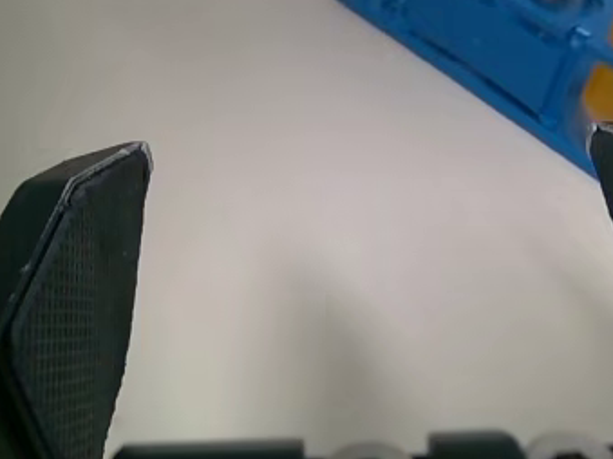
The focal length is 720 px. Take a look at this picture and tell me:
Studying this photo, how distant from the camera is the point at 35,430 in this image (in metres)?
0.068

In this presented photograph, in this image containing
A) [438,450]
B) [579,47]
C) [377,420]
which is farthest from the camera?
[579,47]

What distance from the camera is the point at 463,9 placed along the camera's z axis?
251mm

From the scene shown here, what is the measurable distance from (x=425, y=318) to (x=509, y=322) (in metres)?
0.023

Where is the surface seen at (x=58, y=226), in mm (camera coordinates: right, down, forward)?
(-25, 0, 72)

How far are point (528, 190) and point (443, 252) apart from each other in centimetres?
4.2

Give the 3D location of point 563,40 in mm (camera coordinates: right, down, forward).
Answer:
(84, -62, 228)

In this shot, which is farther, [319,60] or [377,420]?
[319,60]

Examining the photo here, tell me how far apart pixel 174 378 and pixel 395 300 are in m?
0.062

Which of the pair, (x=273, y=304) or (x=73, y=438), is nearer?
(x=73, y=438)

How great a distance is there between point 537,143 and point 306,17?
10.5 centimetres

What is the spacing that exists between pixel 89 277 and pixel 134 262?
0.067ft

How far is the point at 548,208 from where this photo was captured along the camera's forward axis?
228 mm

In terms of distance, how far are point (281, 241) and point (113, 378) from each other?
0.122m

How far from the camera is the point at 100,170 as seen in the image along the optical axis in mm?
87

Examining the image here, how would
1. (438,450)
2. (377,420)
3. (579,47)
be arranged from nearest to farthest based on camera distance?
(438,450)
(377,420)
(579,47)

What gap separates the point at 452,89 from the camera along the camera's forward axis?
0.263 meters

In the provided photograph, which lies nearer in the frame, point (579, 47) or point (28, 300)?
point (28, 300)

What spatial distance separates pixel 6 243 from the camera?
71 mm

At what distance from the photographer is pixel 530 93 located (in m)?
0.245

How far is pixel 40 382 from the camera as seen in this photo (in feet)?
0.222

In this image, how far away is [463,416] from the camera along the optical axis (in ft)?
0.586

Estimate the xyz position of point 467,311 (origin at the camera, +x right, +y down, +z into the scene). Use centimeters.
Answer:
(4.4, 2.2, 19.8)
